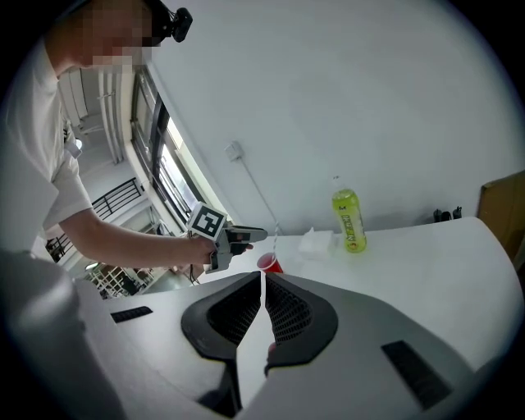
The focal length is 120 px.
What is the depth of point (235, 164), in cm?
64.9
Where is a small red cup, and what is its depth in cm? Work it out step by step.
Location: (268, 262)
Endpoints: (257, 262), (278, 262)
Span in pixels = 278 - 257 = 21 px
Real span ≈ 6.6 cm
Depth = focal length · real span / span in pixels = 120 · 6.6 / 21 = 37.7 cm
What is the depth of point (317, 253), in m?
0.341
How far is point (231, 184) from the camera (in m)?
0.743
